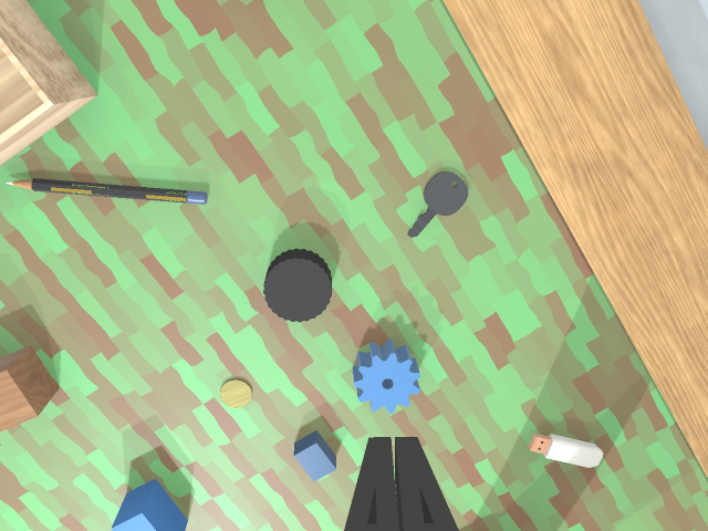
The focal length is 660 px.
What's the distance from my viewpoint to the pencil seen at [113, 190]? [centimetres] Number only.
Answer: 39.0
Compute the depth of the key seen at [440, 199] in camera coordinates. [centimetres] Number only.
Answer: 40.5
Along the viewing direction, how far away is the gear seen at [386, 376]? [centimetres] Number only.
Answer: 42.1
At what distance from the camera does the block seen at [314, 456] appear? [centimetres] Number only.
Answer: 44.4
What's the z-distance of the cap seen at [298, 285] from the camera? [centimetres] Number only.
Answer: 40.1
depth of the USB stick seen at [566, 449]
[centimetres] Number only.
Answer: 45.9
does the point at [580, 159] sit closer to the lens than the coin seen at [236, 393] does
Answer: no
